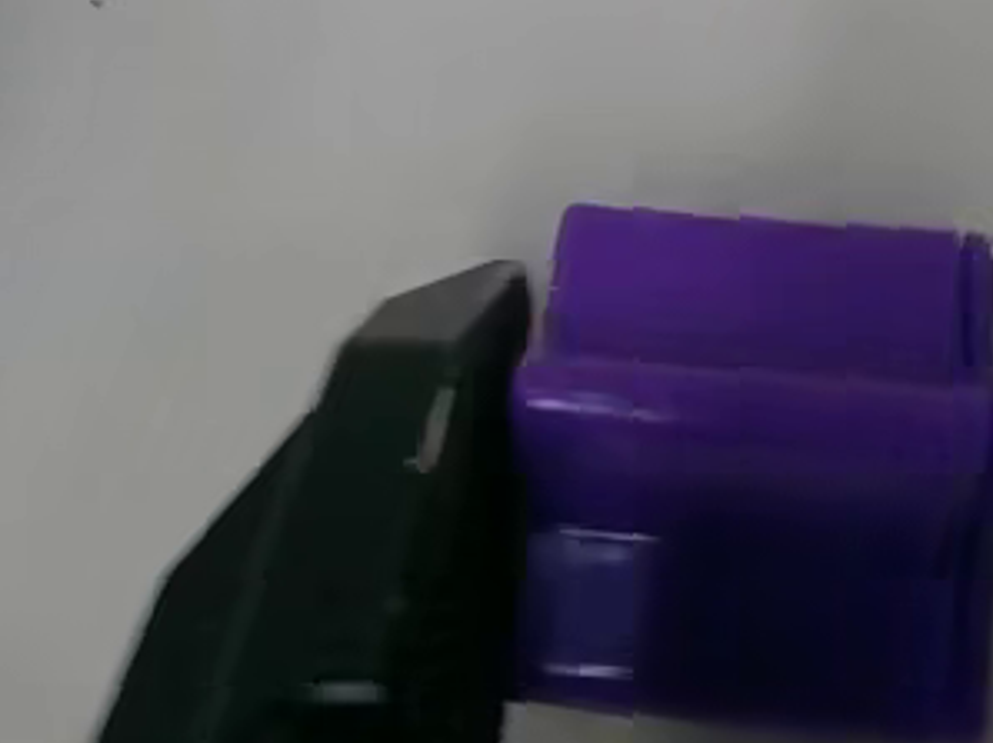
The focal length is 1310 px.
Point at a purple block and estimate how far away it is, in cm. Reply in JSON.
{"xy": [761, 468], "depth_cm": 7.6}
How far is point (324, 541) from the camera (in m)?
0.06
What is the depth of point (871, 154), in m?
0.12
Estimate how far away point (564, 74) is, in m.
0.12
